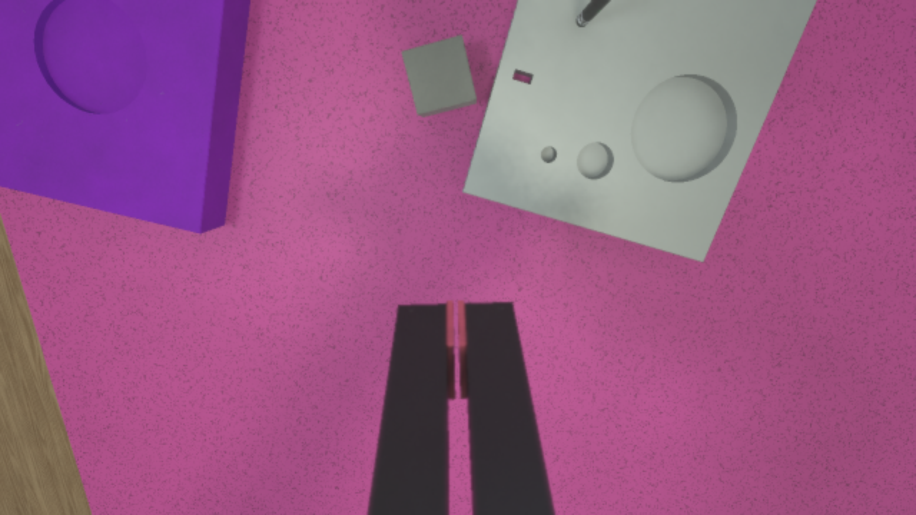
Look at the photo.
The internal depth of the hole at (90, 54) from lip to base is 5 millimetres.
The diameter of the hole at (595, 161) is 18 millimetres.
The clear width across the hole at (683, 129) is 52 millimetres.
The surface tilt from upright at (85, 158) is 90°.
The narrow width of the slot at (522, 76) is 5 millimetres.
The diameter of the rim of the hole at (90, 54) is 54 millimetres.
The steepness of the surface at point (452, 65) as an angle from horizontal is 0°.
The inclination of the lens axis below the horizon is 76°.
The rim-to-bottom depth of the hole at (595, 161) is 11 millimetres.
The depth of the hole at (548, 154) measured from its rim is 11 millimetres.
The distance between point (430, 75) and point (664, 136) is 124 millimetres.
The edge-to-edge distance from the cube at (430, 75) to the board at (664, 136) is 6 millimetres.
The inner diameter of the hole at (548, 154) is 8 millimetres.
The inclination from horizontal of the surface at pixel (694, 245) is 0°.
